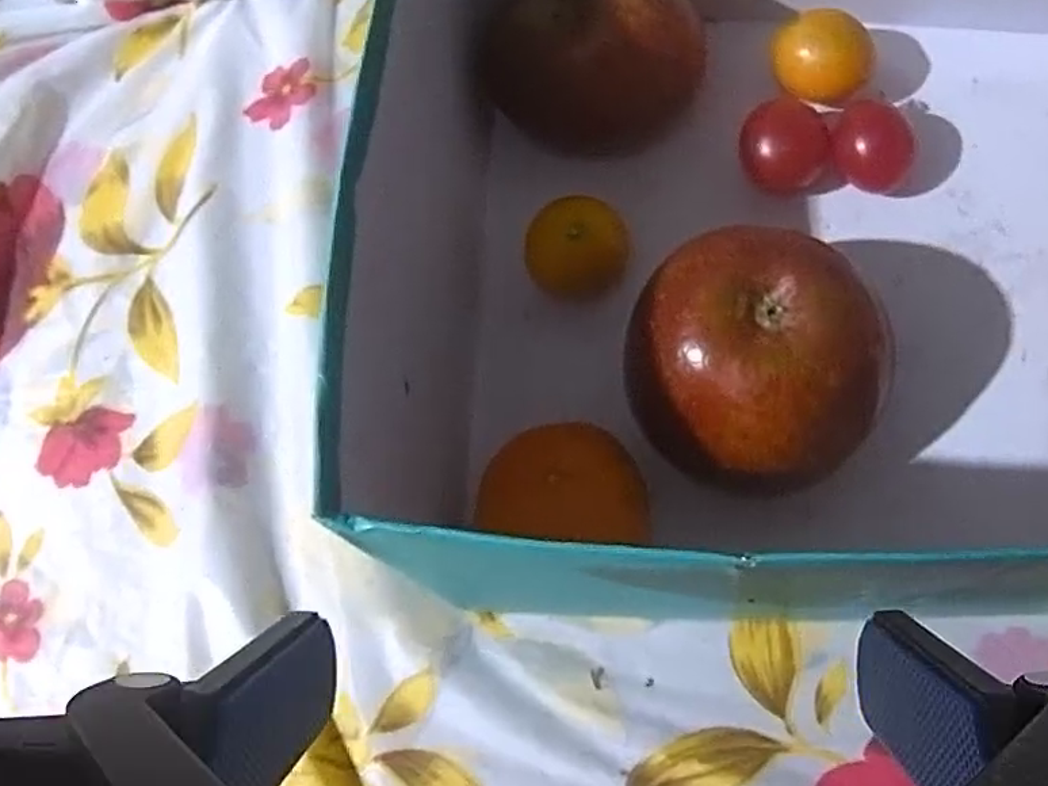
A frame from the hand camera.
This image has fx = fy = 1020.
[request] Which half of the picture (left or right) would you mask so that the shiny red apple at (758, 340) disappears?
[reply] right
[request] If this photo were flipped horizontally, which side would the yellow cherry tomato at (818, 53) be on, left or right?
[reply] left
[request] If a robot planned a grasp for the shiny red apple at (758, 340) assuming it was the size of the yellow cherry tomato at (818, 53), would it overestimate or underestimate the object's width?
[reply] underestimate
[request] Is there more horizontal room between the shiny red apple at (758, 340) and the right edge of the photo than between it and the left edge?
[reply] no
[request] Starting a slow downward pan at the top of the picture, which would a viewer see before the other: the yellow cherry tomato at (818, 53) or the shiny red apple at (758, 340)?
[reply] the yellow cherry tomato
